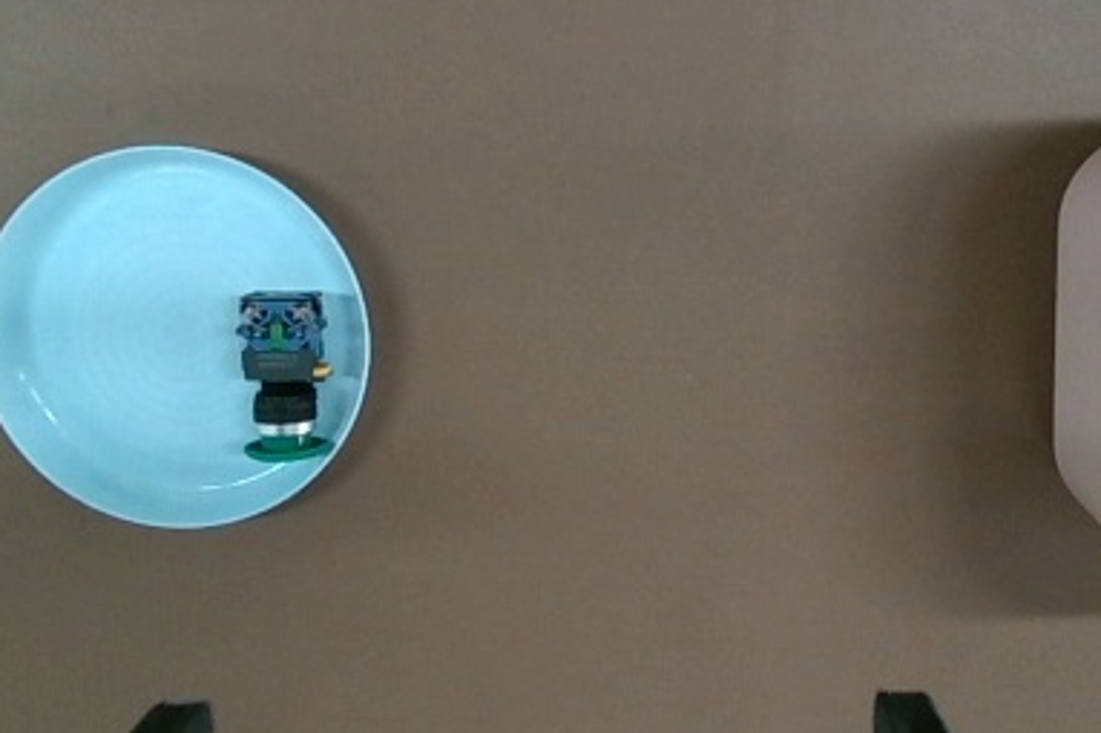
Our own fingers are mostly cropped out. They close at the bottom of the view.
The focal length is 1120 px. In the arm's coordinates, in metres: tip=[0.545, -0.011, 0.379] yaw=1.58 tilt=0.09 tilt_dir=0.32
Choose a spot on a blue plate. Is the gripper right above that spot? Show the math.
Blue plate: pixel (116, 274)
Where the gripper would land: (578, 284)
Gap right in the picture ≈ -0.221 m
Gap up in the picture ≈ 0.011 m
Picture right, in the arm's axes = (cos(yaw), sin(yaw)) = (cos(1.58), sin(1.58)) = (-0.009, 1.000)
Picture up, in the arm's axes = (-sin(yaw), cos(yaw)) = (-1.000, -0.009)
Move = gap right · picture right + gap up · picture up = -0.221 · (-0.009, 1.000) + 0.011 · (-1.000, -0.009) = (-0.009, -0.221) m
New position = tip + move = (0.545, -0.011) + (-0.009, -0.221) = (0.536, -0.232) m
Distance to move = √((-0.009)² + (-0.221)²) = 0.221 m
Lined up (within 0.02 m)? 0.221 ≥ 0.02, so no
